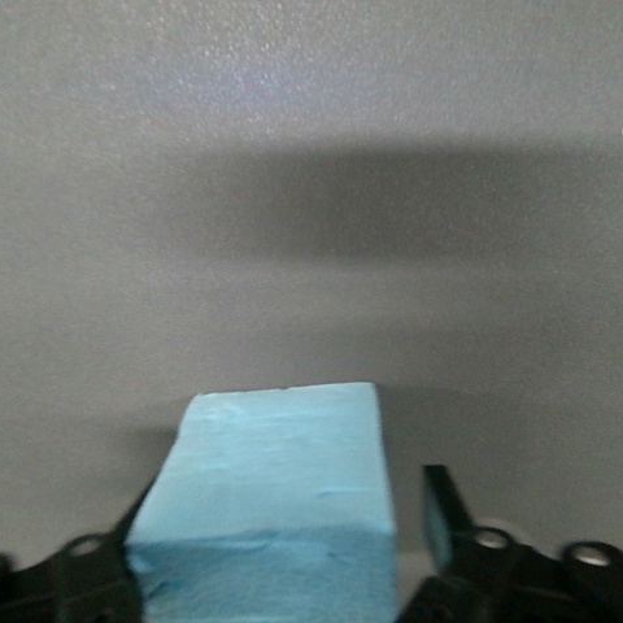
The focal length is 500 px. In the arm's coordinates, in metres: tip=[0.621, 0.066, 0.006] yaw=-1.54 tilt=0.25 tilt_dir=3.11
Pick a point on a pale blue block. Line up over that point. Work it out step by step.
Pale blue block: pixel (262, 525)
Going straight down, the gripper lands at: (307, 489)
Gap right in the image: about -0.004 m
Gap up in the image: about 0.037 m (measured parallel to the ground, though from here the point appears below the landing spot)
Image right, in the arm's axes = (cos(yaw), sin(yaw)) = (cos(-1.54), sin(-1.54)) = (0.031, -1.000)
Image up, in the arm's axes = (-sin(yaw), cos(yaw)) = (1.000, 0.031)
Move = gap right * image right + gap up * image up = -0.004 * (0.031, -1.000) + 0.037 * (1.000, 0.031) = (0.037, 0.005) m
Goal = tip + move = (0.621, 0.066) + (0.037, 0.005) = (0.658, 0.071) m
Length of the move = sqrt(0.037^2 + 0.005^2) = 0.037 m
Already lined up (within 0.02 m)? 0.037 >= 0.02, so no
